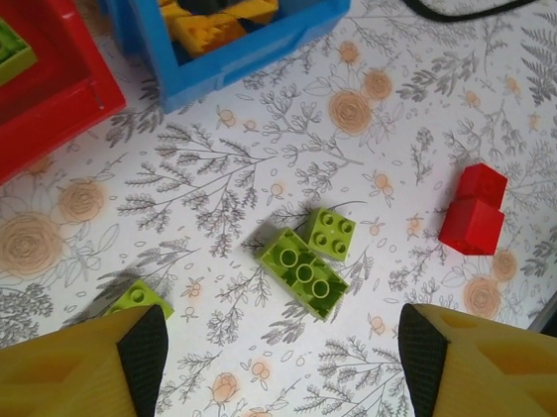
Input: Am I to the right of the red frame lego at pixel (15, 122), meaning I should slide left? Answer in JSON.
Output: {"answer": true}
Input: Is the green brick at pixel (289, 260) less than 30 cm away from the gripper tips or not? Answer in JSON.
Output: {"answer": true}
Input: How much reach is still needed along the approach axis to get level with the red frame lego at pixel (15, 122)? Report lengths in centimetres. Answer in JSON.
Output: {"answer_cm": 14}
